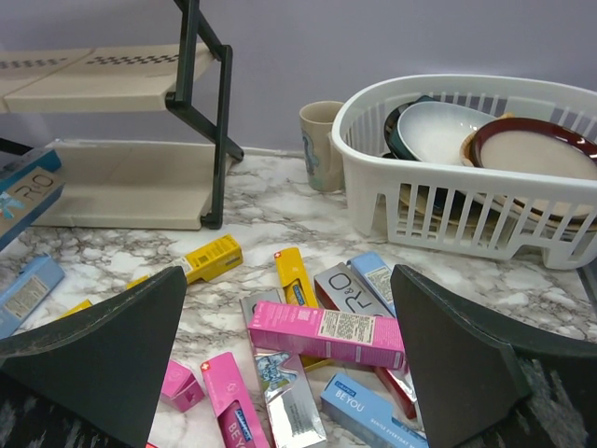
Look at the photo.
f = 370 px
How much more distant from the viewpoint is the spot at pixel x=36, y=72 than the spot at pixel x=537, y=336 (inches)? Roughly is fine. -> 20 inches
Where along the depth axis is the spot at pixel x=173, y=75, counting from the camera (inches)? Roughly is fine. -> 21 inches
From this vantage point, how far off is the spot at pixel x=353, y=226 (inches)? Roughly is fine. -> 24 inches
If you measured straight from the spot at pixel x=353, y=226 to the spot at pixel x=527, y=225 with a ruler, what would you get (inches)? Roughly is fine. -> 10 inches
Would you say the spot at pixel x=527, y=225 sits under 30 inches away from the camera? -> yes
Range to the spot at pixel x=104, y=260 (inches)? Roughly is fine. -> 23 inches
